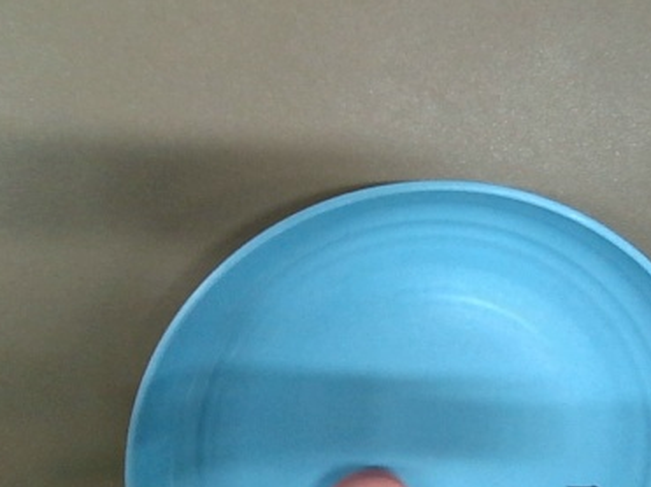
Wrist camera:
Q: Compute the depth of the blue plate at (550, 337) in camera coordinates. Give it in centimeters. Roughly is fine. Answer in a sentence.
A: The camera is separated from the blue plate at (550, 337) by 22 cm.
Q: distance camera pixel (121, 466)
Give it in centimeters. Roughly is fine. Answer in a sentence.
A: From the viewpoint of this photo, pixel (121, 466) is 25 cm away.
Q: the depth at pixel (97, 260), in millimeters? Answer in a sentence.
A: Seen from the camera, pixel (97, 260) lies at a depth of 239 mm.
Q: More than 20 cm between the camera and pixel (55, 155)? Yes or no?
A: yes
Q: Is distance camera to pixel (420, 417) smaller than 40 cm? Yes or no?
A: yes
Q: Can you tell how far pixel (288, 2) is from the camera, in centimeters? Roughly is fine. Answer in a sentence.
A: Along the camera's viewing axis, pixel (288, 2) is 22 cm out.
